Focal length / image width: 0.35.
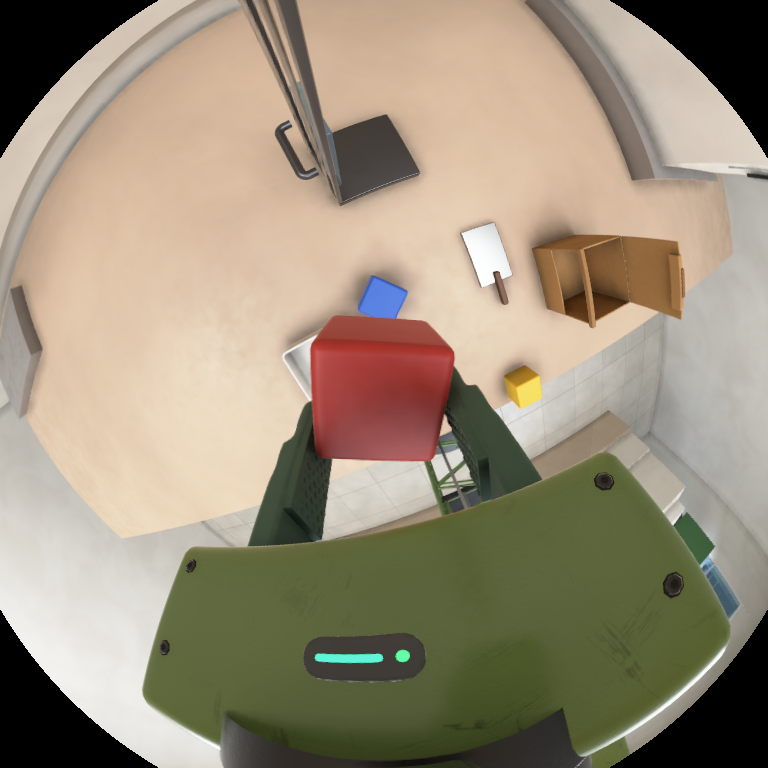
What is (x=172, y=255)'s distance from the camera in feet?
0.969

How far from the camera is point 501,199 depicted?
1.030 feet

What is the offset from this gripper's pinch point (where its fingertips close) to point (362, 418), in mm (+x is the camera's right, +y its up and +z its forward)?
(-5, -9, -51)

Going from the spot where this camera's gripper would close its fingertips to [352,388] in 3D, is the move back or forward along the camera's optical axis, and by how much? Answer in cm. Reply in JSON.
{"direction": "back", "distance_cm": 5.6}

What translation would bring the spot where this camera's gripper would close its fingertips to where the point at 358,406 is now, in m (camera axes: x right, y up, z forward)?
(-0.006, -0.004, -0.053)

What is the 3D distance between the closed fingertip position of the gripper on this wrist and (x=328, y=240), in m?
0.279

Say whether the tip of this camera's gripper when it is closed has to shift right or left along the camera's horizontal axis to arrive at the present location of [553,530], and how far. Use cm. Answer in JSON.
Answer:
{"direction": "right", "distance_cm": 3.0}

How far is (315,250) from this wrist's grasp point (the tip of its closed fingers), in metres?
0.278

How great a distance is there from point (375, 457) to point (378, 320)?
6.0 cm

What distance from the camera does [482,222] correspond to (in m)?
0.330

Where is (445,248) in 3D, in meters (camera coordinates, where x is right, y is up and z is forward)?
(0.088, 0.194, 0.345)

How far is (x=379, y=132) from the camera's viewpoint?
250 mm

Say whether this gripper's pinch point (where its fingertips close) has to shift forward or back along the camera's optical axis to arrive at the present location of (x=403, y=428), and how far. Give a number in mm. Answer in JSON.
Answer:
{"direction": "back", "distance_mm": 48}

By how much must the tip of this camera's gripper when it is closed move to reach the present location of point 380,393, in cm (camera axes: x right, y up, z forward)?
(0.1, 0.0, -5.4)

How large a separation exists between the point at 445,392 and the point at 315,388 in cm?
4.5

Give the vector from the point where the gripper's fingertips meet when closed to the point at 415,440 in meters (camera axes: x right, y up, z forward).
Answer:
(0.015, -0.018, -0.045)

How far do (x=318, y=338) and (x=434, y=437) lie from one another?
57mm

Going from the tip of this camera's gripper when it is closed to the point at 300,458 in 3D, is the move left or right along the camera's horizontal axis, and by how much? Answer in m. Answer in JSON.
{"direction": "left", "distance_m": 0.029}

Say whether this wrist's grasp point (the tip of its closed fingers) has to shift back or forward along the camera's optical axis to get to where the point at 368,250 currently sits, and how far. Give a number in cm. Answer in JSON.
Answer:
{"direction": "forward", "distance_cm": 19.2}

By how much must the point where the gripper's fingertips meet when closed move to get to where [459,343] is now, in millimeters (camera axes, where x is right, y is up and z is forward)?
(122, 68, 263)
